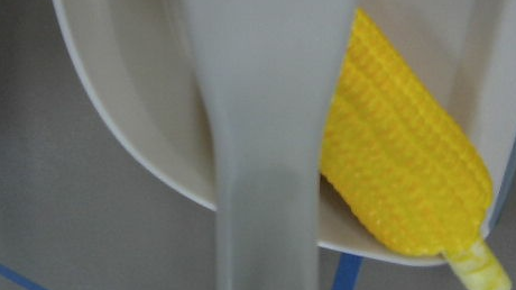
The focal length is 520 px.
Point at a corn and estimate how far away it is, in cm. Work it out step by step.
Pixel: (407, 172)
Edges: (355, 215), (459, 129)
Span in pixels = sqrt((459 - 355)**2 + (215 - 129)**2) = 135 px
Real span ~ 4.7 cm
Depth = focal length * real span / span in pixels = 520 * 4.7 / 135 = 18.1 cm
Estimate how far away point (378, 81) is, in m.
0.171
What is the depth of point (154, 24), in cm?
22.6
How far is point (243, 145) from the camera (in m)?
0.110
